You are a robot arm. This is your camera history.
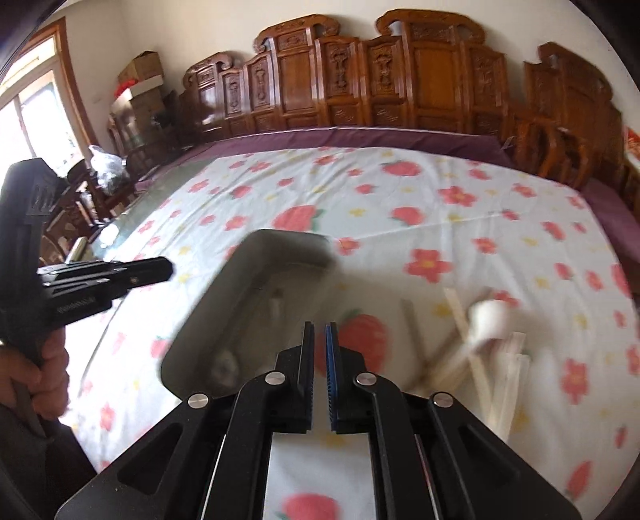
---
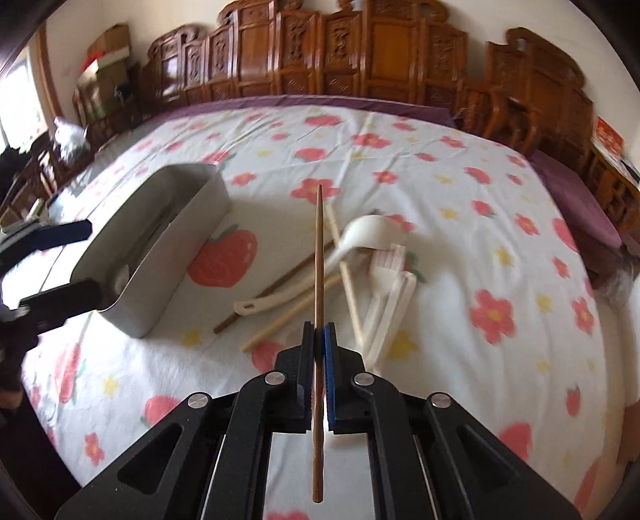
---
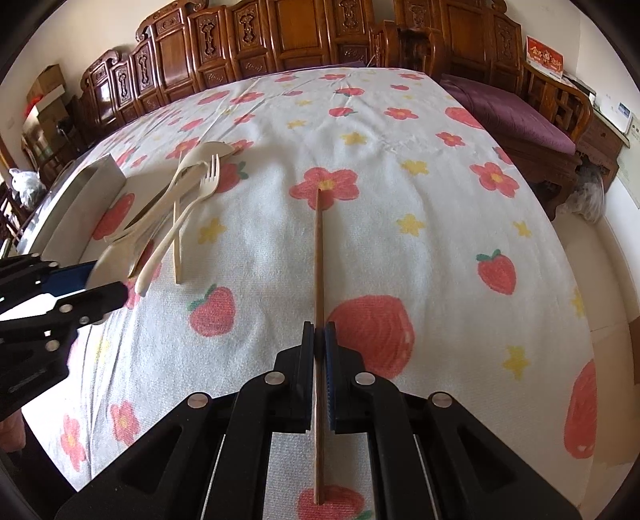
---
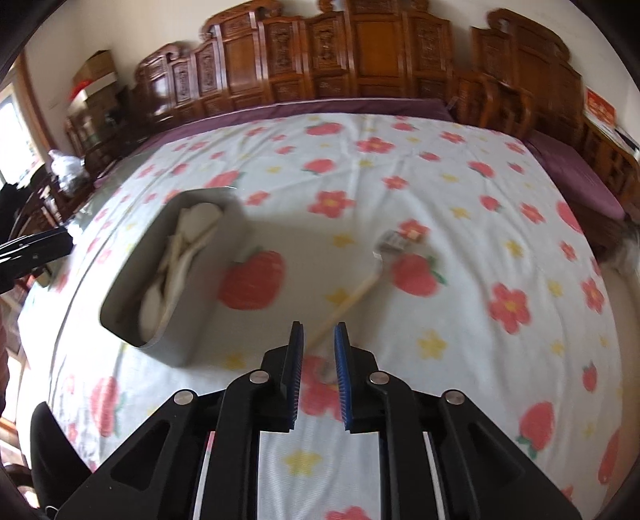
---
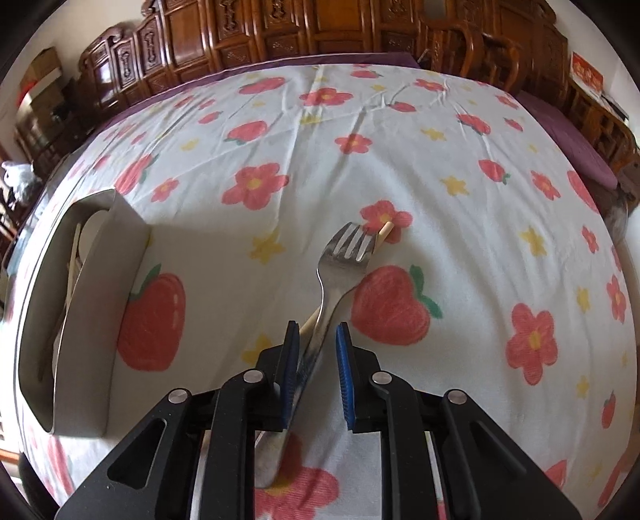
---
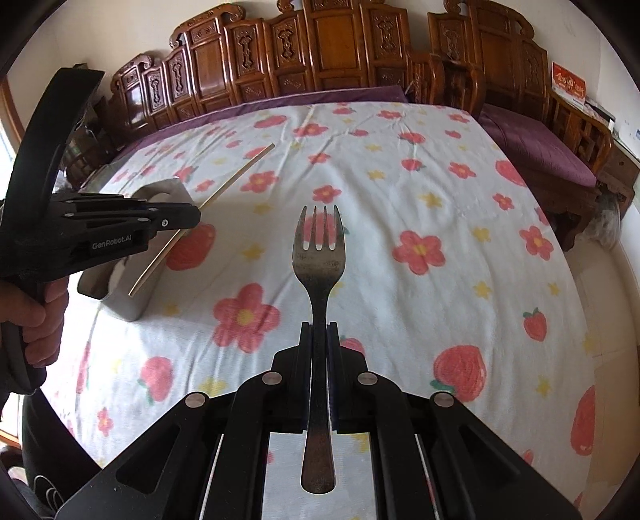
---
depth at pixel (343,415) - 67 millimetres
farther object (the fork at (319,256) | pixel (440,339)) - Pixel (440,339)
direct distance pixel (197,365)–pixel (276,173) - 285 millimetres
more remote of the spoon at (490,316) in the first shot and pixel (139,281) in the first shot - The spoon at (490,316) in the first shot
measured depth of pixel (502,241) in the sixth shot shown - 224 millimetres
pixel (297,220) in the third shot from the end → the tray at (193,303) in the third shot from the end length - 158 millimetres
